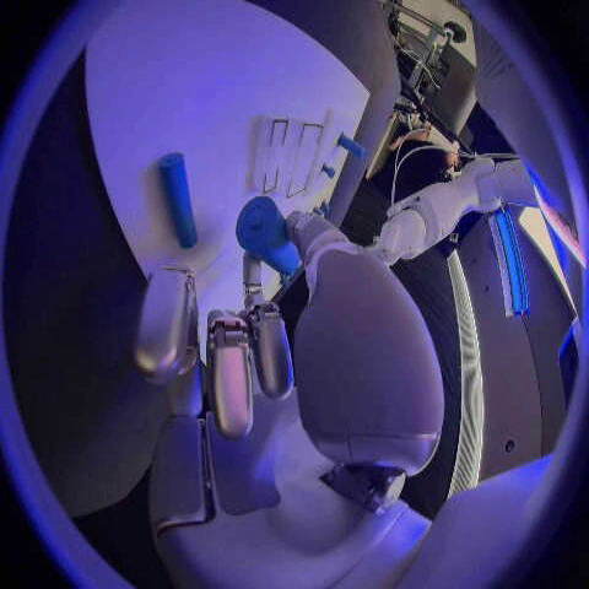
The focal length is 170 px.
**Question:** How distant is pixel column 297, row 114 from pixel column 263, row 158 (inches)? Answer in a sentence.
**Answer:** That's roughly 2.1 inches.

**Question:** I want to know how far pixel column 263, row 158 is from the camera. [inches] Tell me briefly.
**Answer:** Close to 5.0 inches.

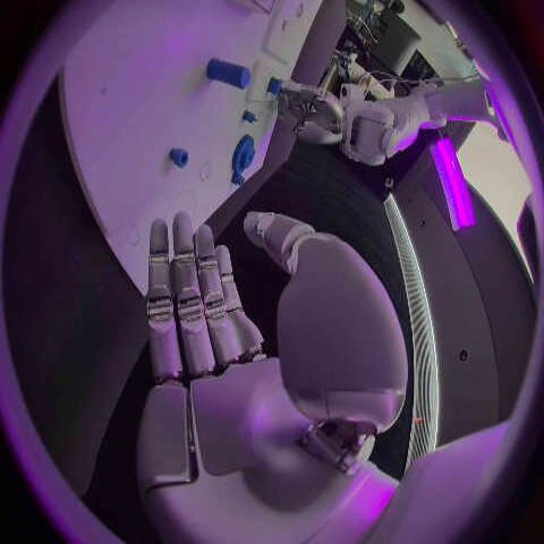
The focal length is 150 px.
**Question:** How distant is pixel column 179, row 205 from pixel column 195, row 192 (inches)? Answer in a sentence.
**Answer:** That's roughly 1.2 inches.

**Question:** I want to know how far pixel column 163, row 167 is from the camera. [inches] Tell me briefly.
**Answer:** Close to 4.3 inches.

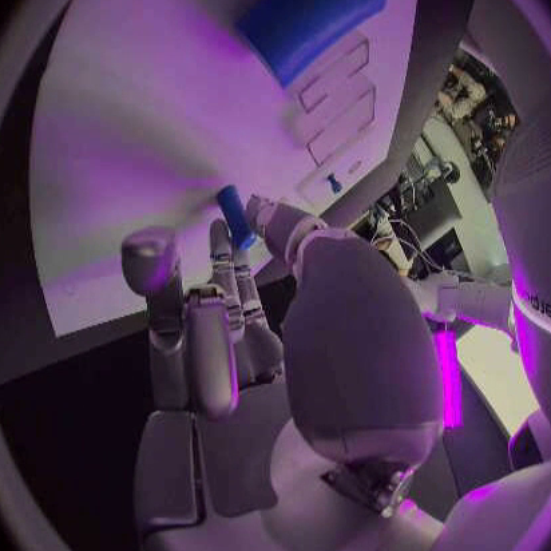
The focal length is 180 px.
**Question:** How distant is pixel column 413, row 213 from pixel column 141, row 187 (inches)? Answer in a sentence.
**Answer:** That's roughly 69.2 inches.

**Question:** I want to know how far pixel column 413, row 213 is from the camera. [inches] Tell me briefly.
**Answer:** Close to 48.6 inches.

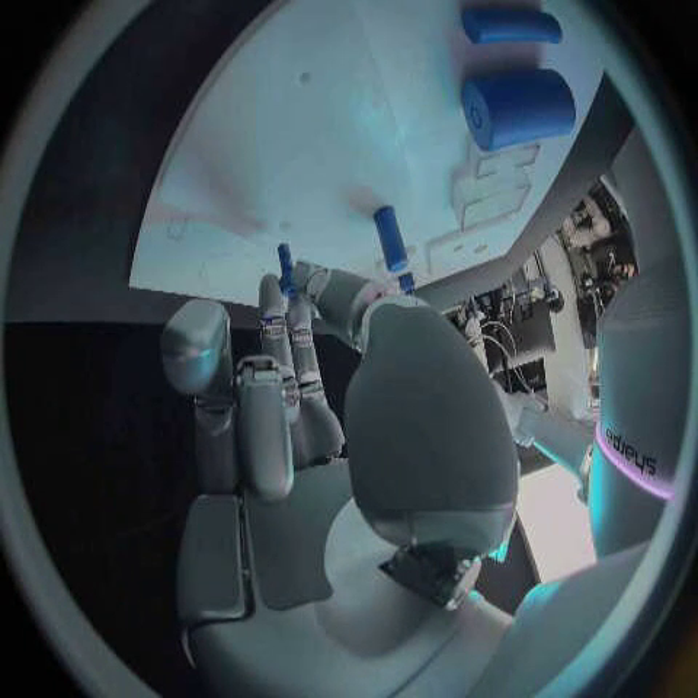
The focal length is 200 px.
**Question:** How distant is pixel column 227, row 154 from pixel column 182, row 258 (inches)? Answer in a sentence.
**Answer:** That's roughly 3.4 inches.

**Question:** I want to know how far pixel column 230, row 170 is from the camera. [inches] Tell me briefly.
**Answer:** Close to 2.9 inches.

